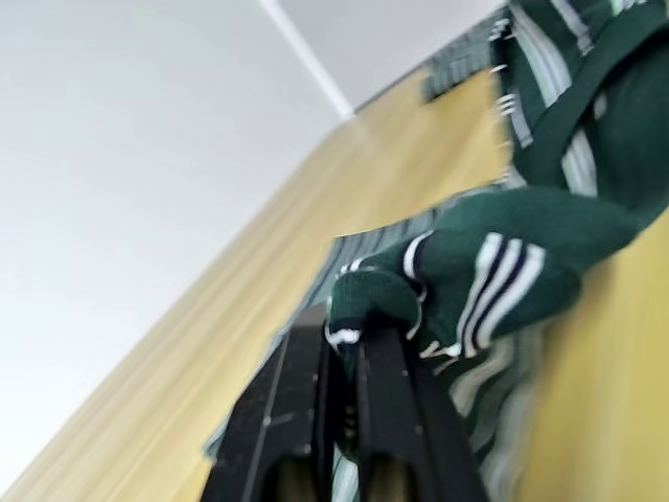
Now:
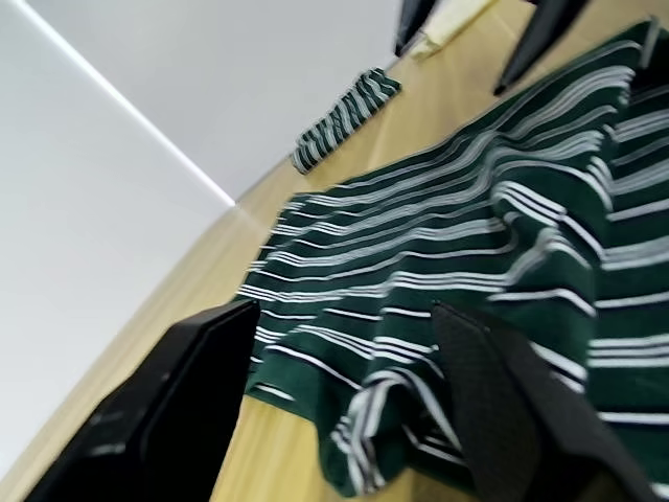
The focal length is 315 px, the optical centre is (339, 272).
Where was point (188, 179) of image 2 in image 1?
[314, 83]
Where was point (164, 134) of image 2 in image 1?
[301, 34]
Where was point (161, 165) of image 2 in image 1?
[295, 67]
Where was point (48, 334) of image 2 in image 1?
[210, 199]
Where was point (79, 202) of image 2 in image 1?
[234, 96]
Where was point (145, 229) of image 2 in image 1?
[277, 128]
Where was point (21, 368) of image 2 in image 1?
[193, 219]
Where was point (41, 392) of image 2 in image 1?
[204, 238]
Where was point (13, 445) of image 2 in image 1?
[185, 267]
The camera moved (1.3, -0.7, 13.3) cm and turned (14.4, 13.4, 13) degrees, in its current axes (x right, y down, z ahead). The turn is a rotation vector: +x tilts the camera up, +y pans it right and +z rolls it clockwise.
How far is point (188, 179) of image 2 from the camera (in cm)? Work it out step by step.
In image 1: (314, 83)
Lens distortion: small
Corrected for the turn = (314, 83) rotated by (-14.4, -13.4, -13) degrees = (212, 188)
Disparity in x = 212 - 188 = 24 px
Pixels from centre = 212 - 339 = -127 px
Depth = (focal length * move right - pixels from centre * move ahead) / disparity = (315 * 1.3 - (-127) * 13.3) / 24 = (409.5 - (-1689.1)) / 24 = 2098.6 / 24 = 87.4 cm
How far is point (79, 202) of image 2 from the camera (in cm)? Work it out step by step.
In image 1: (234, 96)
Lens distortion: small
Corrected for the turn = (234, 96) rotated by (-14.4, -13.4, -13) degrees = (128, 210)
Disparity in x = 128 - 79 = 49 px
Pixels from centre = 128 - 339 = -211 px
Depth = (focal length * move right - pixels from centre * move ahead) / disparity = (315 * 1.3 - (-211) * 13.3) / 49 = (409.5 - (-2806.3)) / 49 = 3215.8 / 49 = 65.6 cm
